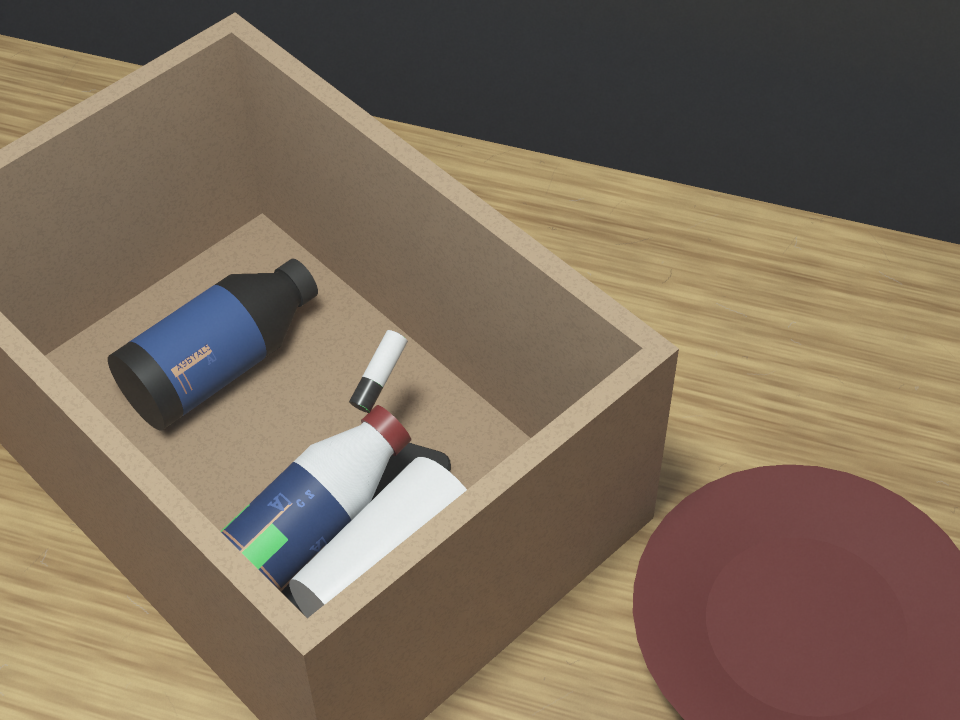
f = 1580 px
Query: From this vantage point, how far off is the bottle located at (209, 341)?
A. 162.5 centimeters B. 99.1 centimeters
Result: B
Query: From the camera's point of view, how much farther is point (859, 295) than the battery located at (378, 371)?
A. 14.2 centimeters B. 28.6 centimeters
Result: A
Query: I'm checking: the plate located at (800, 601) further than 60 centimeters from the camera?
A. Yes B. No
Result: A
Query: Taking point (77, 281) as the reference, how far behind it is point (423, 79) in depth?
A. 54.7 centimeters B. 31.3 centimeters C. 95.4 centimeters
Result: B
